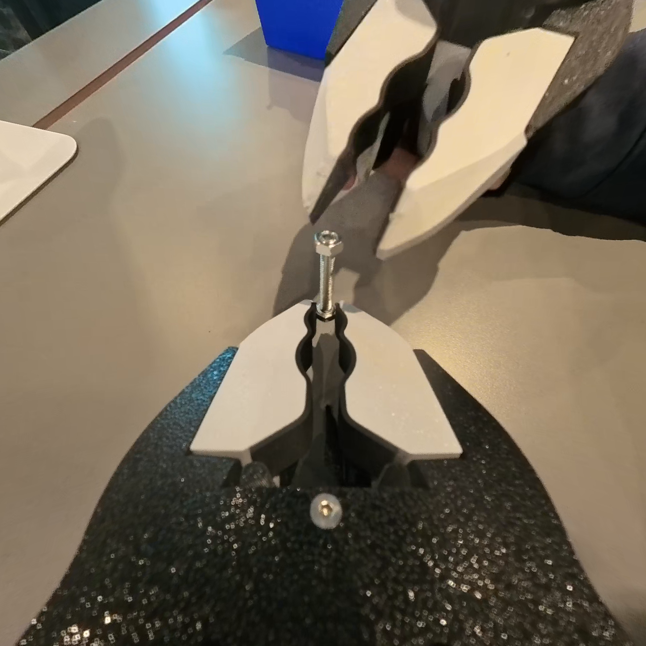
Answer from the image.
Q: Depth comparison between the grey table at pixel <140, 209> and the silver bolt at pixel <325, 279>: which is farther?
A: The grey table.
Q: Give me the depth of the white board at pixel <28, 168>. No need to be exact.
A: 24 cm.
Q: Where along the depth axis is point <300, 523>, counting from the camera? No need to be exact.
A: 5 cm.
